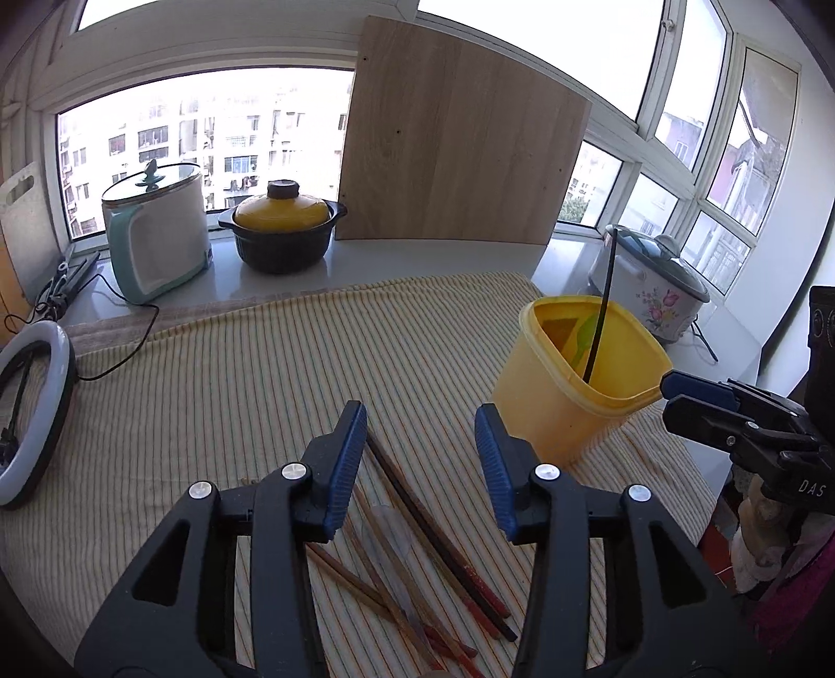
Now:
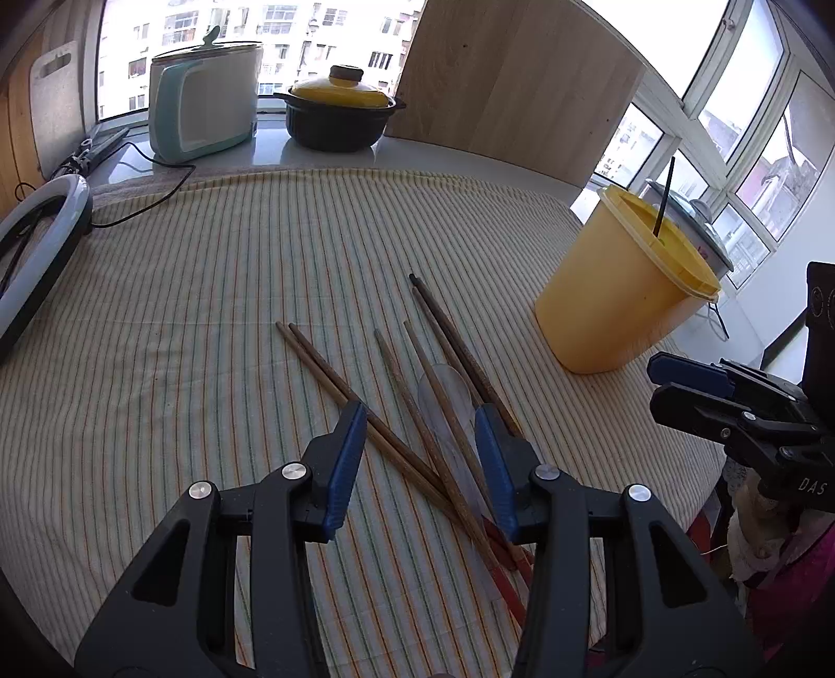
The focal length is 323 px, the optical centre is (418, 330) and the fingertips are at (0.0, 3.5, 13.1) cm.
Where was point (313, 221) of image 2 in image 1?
[265, 369]
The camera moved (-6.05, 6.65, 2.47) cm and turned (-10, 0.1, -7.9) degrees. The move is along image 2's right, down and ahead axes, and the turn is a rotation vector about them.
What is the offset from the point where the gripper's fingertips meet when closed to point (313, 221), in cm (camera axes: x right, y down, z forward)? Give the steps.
Match in image 1: (265, 369)
Lens distortion: too large to triangulate
Estimated depth ≈ 28.2 cm
Right of the camera ≈ -9.9 cm
Down from the camera ≈ -10.2 cm
Offset = (right, down, depth) - fingertips = (-9.9, -10.2, 28.2) - (0.0, 3.5, 13.1) = (-9.9, -13.7, 15.1) cm
Between the fingers? no
